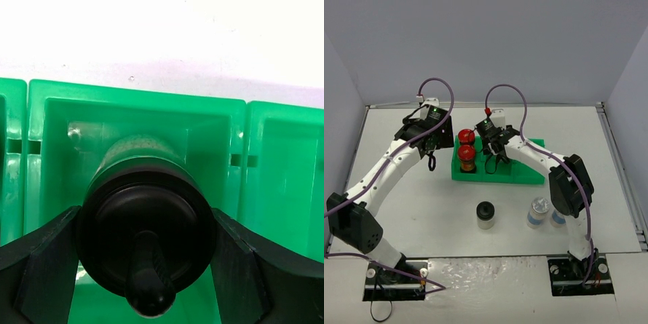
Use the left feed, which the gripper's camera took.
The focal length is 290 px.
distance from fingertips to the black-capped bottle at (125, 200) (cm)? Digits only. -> 3.8
